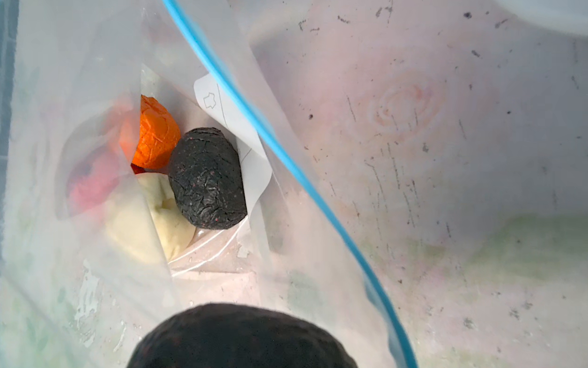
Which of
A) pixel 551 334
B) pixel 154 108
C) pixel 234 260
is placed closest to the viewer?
pixel 551 334

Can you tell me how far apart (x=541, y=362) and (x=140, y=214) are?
0.25m

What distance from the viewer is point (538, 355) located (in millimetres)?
159

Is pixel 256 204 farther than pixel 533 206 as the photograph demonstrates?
Yes

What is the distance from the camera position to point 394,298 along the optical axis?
18.9 cm

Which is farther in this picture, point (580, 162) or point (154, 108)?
point (154, 108)

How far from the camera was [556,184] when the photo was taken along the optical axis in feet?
0.54

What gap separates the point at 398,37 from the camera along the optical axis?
20.5 centimetres

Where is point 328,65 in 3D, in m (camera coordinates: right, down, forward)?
(0.021, -0.072, 0.224)

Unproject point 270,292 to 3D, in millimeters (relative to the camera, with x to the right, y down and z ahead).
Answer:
(-18, 74, 226)

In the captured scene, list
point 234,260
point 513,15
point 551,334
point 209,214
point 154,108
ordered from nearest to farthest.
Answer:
point 551,334, point 513,15, point 209,214, point 234,260, point 154,108

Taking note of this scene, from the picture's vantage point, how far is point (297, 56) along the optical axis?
0.773ft

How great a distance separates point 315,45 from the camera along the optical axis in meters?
0.23

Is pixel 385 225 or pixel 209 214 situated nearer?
pixel 385 225

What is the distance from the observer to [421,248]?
7.33 inches

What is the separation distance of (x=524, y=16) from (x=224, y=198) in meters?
0.18

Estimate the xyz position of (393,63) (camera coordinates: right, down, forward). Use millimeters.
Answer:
(56, -65, 204)

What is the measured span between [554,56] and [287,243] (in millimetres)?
163

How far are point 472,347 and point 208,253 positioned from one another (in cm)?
18.4

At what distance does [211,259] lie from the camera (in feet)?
0.83

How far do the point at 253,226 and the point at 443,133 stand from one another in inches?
5.22

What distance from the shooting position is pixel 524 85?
0.573 ft

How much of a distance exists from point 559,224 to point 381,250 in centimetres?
7.7
